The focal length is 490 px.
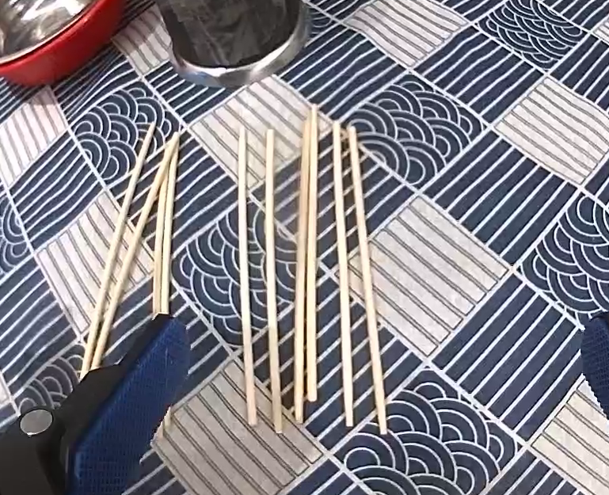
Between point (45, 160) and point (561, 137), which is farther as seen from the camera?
point (45, 160)

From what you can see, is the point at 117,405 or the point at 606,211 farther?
the point at 606,211

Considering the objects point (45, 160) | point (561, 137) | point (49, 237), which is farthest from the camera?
point (45, 160)

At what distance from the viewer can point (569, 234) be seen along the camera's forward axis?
26.8 cm

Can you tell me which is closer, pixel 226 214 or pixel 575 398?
pixel 575 398

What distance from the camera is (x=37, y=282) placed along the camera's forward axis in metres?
0.307

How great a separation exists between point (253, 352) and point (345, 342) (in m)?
0.052

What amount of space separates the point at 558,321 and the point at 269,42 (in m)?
0.268

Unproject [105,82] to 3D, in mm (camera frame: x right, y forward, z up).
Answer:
(-168, 362, 128)

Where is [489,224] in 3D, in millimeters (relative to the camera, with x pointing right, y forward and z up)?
(111, 279, 12)

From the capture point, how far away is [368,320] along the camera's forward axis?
26.6cm

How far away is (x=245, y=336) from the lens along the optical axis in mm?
270

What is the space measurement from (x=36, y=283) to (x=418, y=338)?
25.7cm

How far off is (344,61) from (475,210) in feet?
0.490

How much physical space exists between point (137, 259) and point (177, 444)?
0.118 meters

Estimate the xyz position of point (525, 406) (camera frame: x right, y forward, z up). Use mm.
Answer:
(116, 237, -91)

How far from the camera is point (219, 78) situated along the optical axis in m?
0.343

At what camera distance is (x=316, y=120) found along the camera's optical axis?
1.052 ft

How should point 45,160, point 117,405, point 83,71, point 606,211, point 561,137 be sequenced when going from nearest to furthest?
point 117,405, point 606,211, point 561,137, point 45,160, point 83,71

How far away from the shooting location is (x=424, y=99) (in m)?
0.321

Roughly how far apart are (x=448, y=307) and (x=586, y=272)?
0.089m

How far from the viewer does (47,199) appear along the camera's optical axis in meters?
0.332

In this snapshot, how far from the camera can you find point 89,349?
281 millimetres
